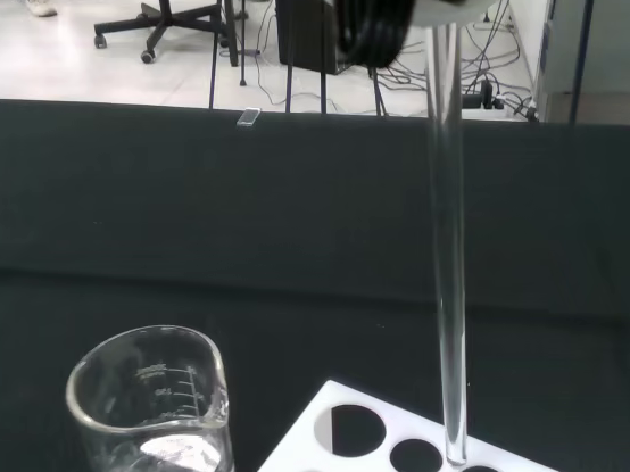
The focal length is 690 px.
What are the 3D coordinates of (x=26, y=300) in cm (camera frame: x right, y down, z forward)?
(-21.1, 4.8, 52.2)

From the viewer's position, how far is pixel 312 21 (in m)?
2.859

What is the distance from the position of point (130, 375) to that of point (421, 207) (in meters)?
0.335

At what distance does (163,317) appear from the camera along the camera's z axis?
499 mm

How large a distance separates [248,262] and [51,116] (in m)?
0.384

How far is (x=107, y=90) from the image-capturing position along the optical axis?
291.1cm

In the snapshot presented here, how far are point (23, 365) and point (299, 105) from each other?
2.399m

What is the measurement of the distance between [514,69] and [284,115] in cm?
242.3

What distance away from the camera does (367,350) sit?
0.463 m

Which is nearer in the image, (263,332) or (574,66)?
(263,332)

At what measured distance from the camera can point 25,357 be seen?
0.471 metres

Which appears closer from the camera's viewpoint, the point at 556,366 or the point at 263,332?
the point at 556,366

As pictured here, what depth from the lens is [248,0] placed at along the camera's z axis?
3.853 m

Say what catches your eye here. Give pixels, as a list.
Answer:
- rod (449, 266)

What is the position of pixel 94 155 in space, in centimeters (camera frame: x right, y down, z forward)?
(-22.4, -8.3, 71.8)

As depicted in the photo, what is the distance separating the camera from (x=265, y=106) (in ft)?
9.110

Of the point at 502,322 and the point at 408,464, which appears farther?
the point at 502,322

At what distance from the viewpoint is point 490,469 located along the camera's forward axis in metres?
0.282
